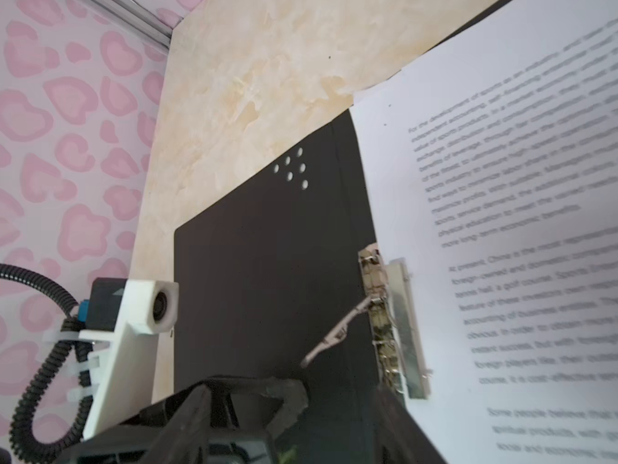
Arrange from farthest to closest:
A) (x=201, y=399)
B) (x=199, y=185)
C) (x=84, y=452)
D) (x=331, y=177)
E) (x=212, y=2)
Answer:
(x=212, y=2) → (x=199, y=185) → (x=331, y=177) → (x=84, y=452) → (x=201, y=399)

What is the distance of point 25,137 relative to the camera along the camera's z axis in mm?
443

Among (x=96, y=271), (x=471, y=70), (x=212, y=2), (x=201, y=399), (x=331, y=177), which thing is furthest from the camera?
(x=96, y=271)

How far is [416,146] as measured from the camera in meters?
0.20

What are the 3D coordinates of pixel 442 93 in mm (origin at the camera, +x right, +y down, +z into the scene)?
(81, -80, 195)

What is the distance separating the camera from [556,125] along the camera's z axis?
0.16 meters

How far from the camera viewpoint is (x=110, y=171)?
532 mm

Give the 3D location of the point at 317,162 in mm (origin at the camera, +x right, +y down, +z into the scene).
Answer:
(6, -53, 251)

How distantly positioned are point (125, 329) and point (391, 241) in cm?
17.0

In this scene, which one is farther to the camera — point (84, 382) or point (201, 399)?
point (84, 382)

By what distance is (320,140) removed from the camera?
10.01 inches

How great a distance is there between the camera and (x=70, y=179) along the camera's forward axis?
19.17 inches

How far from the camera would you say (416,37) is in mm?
214

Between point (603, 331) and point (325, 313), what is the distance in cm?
14.0

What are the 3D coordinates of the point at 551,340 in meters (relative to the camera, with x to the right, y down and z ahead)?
(0.106, 0.044, 0.143)

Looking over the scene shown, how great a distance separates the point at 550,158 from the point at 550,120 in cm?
1.9

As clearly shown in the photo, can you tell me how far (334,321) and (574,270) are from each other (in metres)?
0.13

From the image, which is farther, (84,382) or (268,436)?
(84,382)

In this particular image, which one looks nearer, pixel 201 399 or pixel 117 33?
pixel 201 399

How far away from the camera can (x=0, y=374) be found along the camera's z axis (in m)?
0.43

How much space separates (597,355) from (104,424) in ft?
0.79

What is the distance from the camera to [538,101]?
0.16m

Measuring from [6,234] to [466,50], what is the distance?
0.60 meters
